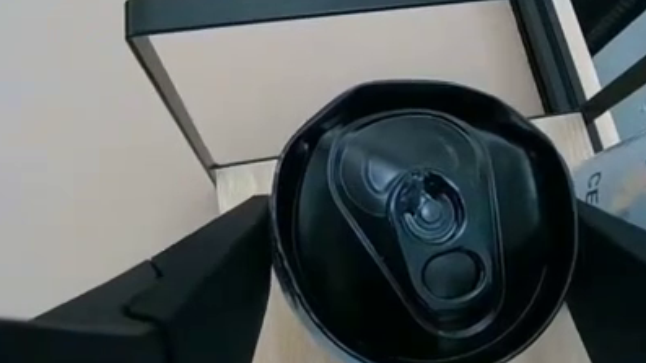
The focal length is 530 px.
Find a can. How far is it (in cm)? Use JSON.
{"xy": [422, 201], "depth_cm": 9.3}
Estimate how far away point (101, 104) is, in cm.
30.6
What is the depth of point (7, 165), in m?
0.287
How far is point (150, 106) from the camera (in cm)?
31.0
